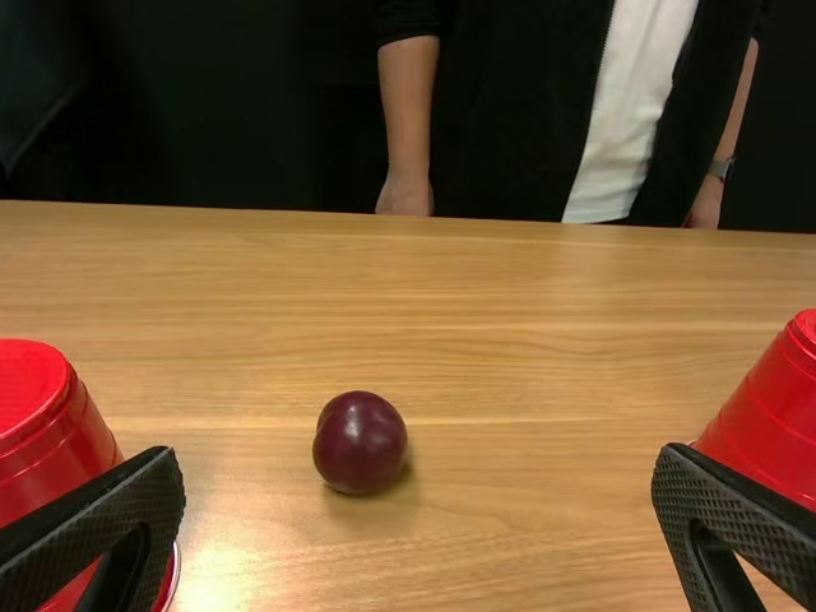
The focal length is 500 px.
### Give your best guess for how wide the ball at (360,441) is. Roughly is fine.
5 centimeters

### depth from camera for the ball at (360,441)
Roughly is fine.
25 centimeters

